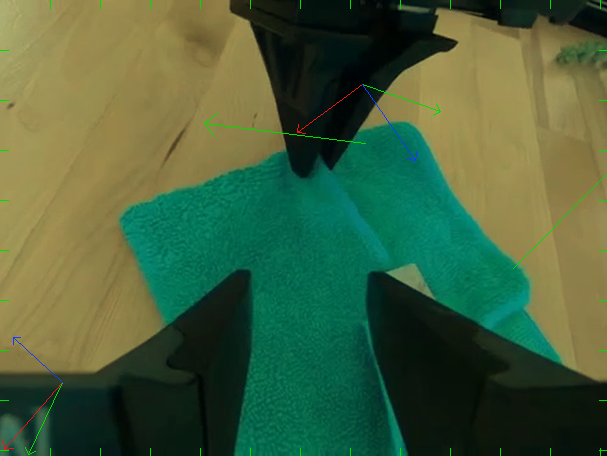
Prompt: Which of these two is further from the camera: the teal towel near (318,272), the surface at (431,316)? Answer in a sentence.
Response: Checking the teal towel near (318,272) against the surface at (431,316), the farther from the camera turns out to be the teal towel near (318,272).

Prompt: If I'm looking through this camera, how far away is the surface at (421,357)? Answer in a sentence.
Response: Measured from the camera, the surface at (421,357) is 7.8 cm away.

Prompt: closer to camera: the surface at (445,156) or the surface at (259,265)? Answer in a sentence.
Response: Comparing how far the surface at (445,156) and the surface at (259,265) are from the camera, the nearer is the surface at (259,265).

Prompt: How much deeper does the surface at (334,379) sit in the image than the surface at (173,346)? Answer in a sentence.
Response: Subtracting the depth of the surface at (173,346) from that of the surface at (334,379) gives 11.6 cm.

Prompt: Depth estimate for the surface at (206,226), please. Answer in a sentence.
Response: The depth of the surface at (206,226) is 19.9 cm.

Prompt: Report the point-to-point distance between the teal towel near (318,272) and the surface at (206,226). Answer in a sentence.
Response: As the crow flies, the teal towel near (318,272) to the surface at (206,226) is 5.9 cm.

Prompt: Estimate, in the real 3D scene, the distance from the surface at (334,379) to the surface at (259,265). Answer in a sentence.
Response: The real-world distance between the surface at (334,379) and the surface at (259,265) is approximately 6.2 cm.

